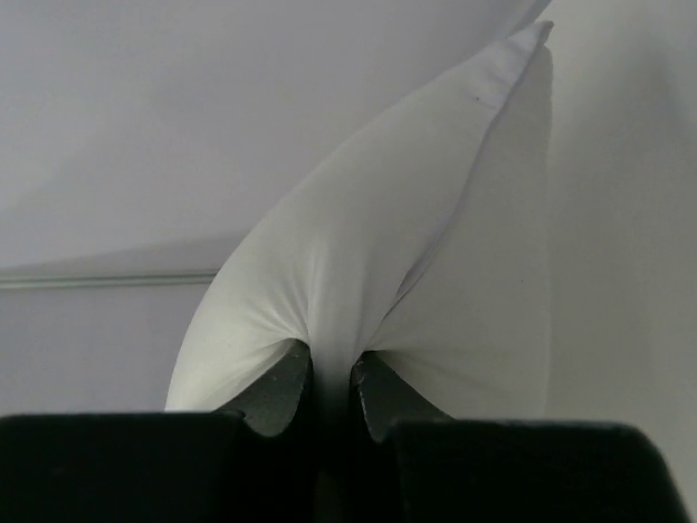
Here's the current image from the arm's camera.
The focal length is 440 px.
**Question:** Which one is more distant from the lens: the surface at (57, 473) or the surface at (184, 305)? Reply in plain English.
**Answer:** The surface at (184, 305).

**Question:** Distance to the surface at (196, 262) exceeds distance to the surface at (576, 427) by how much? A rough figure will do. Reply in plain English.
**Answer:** About 101cm further away.

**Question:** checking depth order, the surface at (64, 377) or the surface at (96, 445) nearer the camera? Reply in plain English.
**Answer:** The surface at (96, 445) sits closer.

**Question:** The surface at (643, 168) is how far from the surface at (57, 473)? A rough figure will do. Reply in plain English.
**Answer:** It's about 40cm.

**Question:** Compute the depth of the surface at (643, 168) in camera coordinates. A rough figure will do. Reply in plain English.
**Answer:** Maybe 33cm.

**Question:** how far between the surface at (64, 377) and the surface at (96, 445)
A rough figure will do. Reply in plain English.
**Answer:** approx 114cm

